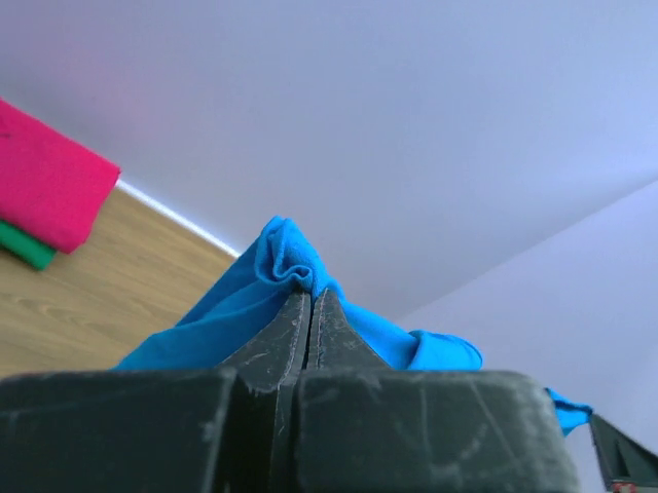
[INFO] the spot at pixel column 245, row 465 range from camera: 1.9in
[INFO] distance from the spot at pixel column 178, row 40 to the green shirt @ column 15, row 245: 15.6in
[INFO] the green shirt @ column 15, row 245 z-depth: 22.2in
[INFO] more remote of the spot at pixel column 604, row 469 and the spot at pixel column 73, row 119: the spot at pixel column 73, row 119
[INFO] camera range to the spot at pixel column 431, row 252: 41.2in
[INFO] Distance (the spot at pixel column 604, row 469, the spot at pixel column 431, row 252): 25.0in
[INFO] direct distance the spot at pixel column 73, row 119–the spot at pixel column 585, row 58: 36.4in
